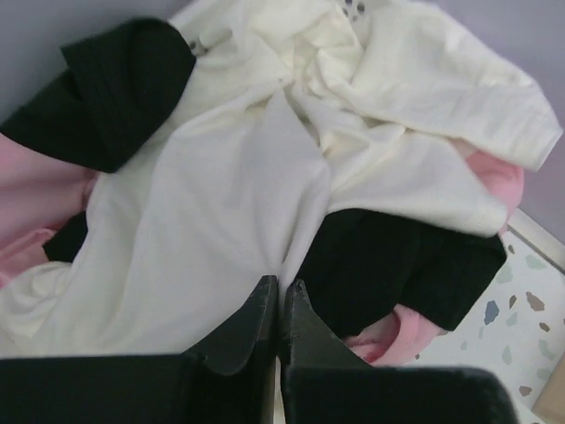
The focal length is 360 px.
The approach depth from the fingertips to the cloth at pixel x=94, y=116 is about 10.7 centimetres.
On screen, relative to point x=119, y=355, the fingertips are higher.
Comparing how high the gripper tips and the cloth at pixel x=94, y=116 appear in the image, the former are lower.
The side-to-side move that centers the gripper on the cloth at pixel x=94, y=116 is 11.3 centimetres left.
